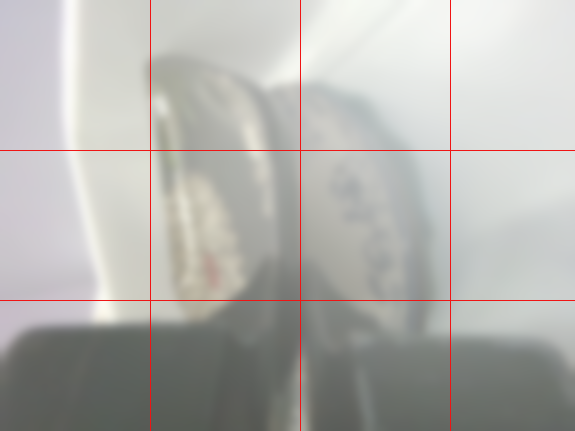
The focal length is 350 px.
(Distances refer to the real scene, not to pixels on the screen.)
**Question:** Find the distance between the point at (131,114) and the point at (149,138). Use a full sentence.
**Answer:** The point at (131,114) and the point at (149,138) sit about 38 mm from each other.

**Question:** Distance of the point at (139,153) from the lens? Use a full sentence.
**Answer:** The camera sees the point at (139,153) at a depth of 315 mm.

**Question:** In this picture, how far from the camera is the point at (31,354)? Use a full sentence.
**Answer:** From where the picture was taken, the point at (31,354) is about 32 mm away.

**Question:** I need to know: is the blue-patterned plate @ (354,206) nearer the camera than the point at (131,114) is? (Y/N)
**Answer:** Y

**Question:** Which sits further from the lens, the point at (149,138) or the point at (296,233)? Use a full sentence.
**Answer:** Looking at the point at (296,233) and the point at (149,138), the one further back is the point at (149,138).

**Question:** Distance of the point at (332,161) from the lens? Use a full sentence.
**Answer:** Relative to the camera, the point at (332,161) sits at a depth of 176 mm.

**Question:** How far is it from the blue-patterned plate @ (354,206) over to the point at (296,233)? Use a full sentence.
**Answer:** distance from the blue-patterned plate @ (354,206) to the point at (296,233) is roughly 62 mm

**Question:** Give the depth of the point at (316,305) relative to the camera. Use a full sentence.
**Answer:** From the viewpoint of this photo, the point at (316,305) is 91 mm away.

